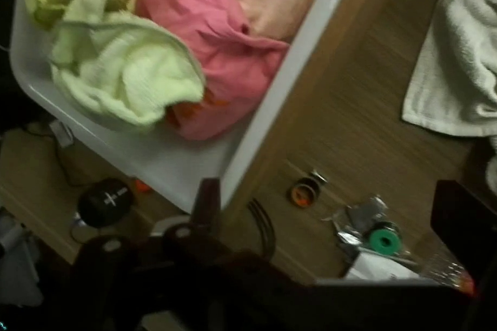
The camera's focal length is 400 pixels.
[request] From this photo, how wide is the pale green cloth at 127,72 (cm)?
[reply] 10.6 cm
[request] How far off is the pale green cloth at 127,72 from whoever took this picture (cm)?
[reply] 27.9 cm
